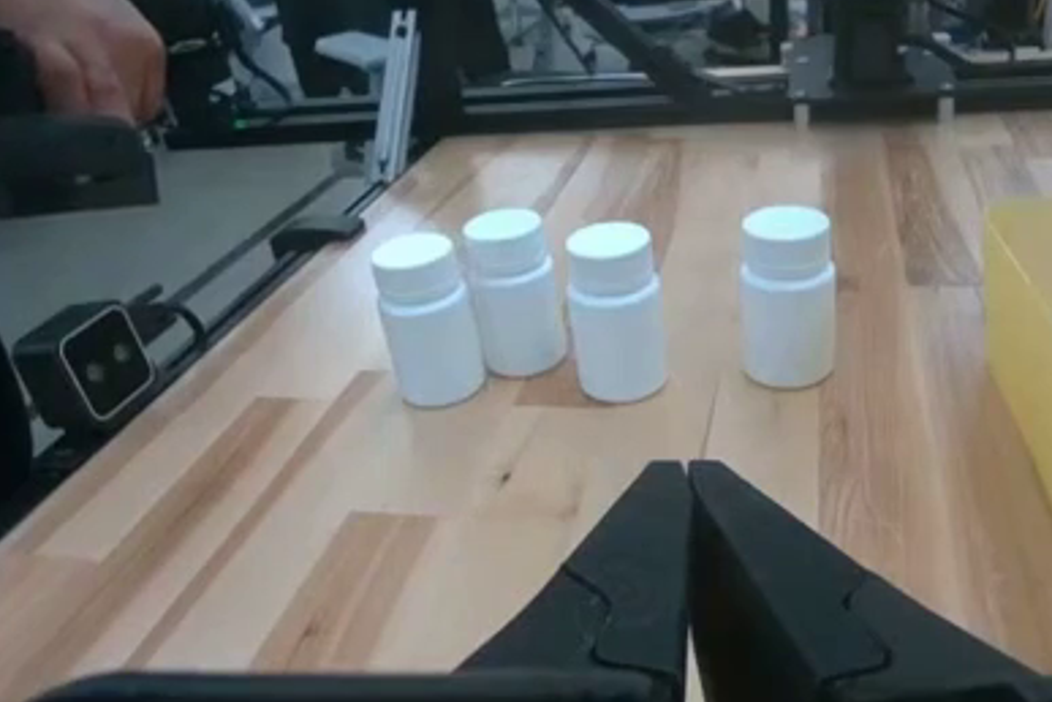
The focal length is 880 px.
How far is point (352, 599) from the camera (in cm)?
30.2
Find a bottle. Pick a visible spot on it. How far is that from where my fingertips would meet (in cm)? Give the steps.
Where the fingertips would meet: pixel (692, 492), depth ≈ 10.9 cm
Bottle: pixel (789, 232), depth ≈ 35.4 cm
Forward = object depth − fingertip depth = 35.4 − 10.9 = 24.5 cm
Right of the fingertips ≈ 6.3 cm
Down from the fingertips ≈ -6.3 cm
Straight-line distance = √(forward² + right² + down²) = √(24.5² + 6.3² + (-6.3)²) = 26.1 cm
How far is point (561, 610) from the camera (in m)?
0.067
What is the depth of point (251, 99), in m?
0.860
